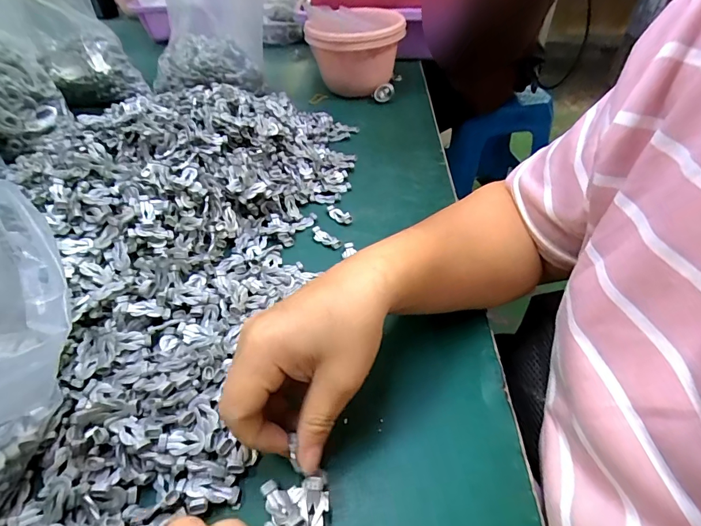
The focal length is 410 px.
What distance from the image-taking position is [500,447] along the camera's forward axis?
25.3 centimetres

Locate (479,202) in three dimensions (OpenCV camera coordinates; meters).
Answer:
(0.101, -0.048, 0.321)

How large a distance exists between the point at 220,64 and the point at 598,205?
52.7 centimetres

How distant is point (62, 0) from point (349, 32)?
18.85 inches

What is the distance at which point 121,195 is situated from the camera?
36.9cm

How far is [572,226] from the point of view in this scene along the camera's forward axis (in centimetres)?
25.9

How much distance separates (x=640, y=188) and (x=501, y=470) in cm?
17.3

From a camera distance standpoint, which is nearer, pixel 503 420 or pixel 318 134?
pixel 503 420

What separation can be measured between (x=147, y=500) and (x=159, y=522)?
0.019 meters

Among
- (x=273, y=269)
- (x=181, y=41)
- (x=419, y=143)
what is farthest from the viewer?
(x=181, y=41)

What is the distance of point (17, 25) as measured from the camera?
57.4 cm

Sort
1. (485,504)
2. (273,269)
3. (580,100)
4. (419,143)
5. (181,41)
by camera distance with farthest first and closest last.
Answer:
(580,100) > (181,41) > (419,143) > (273,269) > (485,504)

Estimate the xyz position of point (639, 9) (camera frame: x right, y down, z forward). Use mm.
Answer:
(1214, -1064, 1722)

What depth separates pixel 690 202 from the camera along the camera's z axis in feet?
0.576

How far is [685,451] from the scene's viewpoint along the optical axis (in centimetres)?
17.2

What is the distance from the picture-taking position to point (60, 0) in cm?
65.1

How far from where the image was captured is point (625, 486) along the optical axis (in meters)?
0.188

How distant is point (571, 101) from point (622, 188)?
214.5cm

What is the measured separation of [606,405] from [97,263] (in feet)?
1.209

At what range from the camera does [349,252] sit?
1.262ft

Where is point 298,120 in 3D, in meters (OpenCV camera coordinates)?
(-0.066, -0.183, 0.526)

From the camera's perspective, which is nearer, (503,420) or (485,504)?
(485,504)
